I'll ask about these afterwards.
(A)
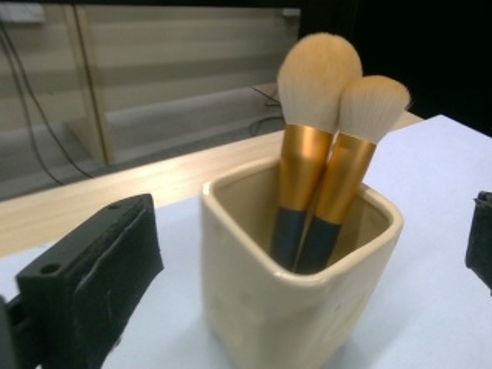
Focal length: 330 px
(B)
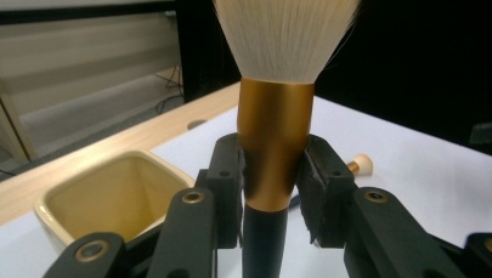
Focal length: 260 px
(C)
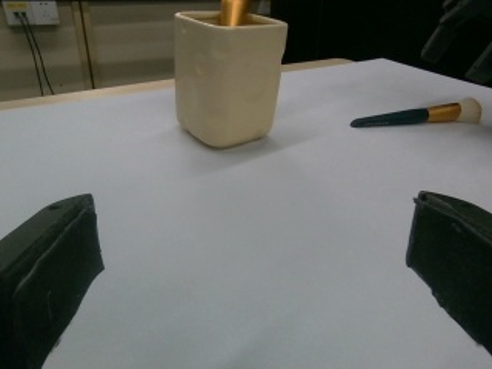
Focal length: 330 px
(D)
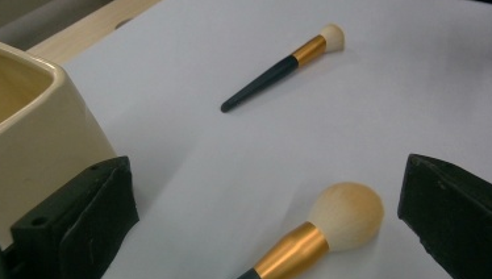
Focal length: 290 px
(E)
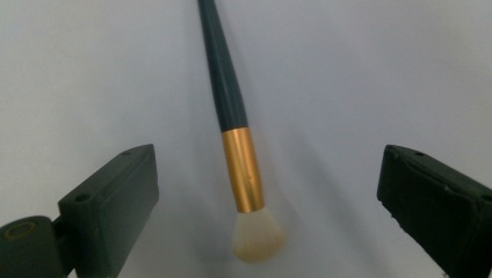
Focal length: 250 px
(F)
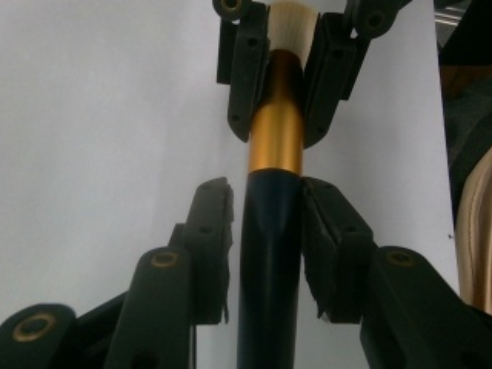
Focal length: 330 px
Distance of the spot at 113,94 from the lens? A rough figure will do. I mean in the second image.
161 centimetres or so.
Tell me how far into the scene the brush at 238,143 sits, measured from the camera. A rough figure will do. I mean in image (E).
Depth: 14 centimetres.
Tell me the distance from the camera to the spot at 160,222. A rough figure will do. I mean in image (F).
Somewhere near 14 centimetres.
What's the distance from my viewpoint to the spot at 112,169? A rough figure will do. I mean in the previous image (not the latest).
It's roughly 8 centimetres from the lens.
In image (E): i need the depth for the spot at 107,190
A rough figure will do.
About 6 centimetres from the camera.
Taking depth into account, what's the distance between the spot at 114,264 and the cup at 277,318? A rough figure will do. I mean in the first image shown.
They're about 9 centimetres apart.
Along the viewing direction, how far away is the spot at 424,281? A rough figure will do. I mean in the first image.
The depth is 26 centimetres.
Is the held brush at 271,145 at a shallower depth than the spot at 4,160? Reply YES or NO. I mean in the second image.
YES
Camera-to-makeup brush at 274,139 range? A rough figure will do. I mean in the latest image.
Approximately 9 centimetres.
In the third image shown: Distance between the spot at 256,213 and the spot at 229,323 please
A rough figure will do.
9 centimetres
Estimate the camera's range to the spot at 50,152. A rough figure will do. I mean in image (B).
Somewhere near 134 centimetres.
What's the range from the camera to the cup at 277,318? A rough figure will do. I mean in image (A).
About 14 centimetres.
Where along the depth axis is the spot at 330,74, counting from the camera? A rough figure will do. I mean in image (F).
Its depth is about 10 centimetres.
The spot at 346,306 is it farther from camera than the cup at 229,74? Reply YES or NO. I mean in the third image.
NO
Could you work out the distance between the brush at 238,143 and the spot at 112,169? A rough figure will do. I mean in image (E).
Straight line: 7 centimetres.
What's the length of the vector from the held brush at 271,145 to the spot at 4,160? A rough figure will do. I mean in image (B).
I'd say 158 centimetres.
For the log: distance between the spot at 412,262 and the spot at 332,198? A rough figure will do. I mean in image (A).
I'd say 16 centimetres.
